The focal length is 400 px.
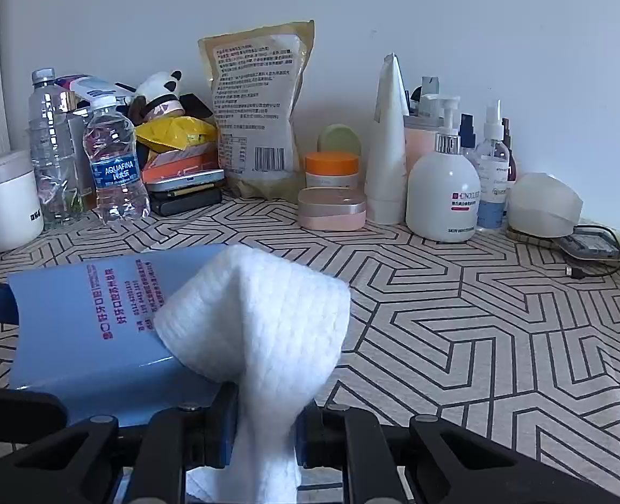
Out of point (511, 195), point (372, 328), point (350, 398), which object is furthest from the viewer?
point (511, 195)

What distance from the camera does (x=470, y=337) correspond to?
0.789 feet

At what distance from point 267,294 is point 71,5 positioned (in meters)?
0.93

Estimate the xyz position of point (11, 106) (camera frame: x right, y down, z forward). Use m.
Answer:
(-0.796, -0.439, 0.825)

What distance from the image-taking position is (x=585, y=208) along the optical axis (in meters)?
0.45

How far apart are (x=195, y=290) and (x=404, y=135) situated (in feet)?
1.08

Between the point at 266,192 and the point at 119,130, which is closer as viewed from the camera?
the point at 119,130

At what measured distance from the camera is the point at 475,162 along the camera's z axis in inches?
15.66

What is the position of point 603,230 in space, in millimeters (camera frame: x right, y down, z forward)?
(347, -38, 380)

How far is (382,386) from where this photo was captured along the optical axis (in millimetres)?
203

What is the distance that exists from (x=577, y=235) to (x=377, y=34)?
1.184ft

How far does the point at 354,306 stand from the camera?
0.907ft

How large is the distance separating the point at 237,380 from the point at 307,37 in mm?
421

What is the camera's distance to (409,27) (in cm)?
47.6

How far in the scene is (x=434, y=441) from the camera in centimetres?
7.7

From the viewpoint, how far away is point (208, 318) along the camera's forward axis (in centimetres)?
12.0

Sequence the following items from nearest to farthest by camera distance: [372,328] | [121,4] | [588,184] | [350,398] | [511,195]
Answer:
1. [350,398]
2. [372,328]
3. [511,195]
4. [588,184]
5. [121,4]

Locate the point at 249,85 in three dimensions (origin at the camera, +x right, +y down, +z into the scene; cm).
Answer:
(-7.1, -21.2, 47.2)

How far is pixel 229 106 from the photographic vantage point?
49.5 centimetres

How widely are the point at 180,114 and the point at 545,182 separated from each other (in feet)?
1.59

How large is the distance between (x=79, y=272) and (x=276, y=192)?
36.8 centimetres

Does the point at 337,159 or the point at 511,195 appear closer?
the point at 511,195
